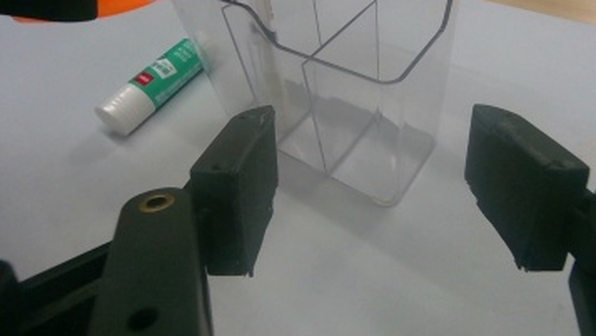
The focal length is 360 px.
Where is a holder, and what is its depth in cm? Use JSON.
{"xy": [361, 127], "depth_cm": 15.6}
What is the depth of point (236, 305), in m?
0.167
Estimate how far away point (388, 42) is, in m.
0.196
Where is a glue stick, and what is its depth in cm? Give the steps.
Position in the image: (151, 86)
Edges: (139, 72), (165, 102)
Apparent size = √((165 - 139)² + (102 - 72)²) = 40 px
True size ≈ 2.6 cm
Depth = focal length · true size / apparent size = 360 · 2.6 / 40 = 23.4 cm
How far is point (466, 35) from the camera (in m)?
0.294
